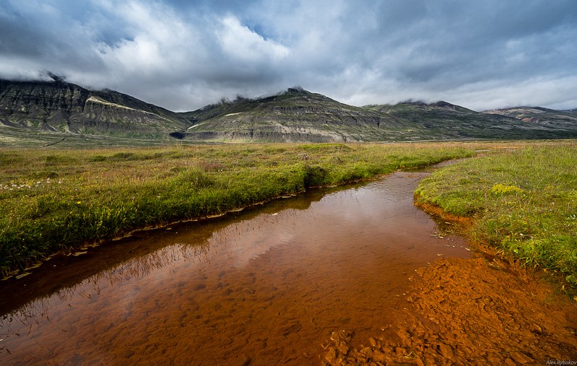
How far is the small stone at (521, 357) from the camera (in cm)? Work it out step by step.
Endpoints: (509, 352), (531, 362)
Physical span: about 42.1 cm
Span in the image = sqrt((531 - 509)^2 + (362 - 352)^2) = 24 px
Focal length: about 250 px
Depth = focal length * physical span / span in the image = 250 * 42.1 / 24 = 438.5 cm
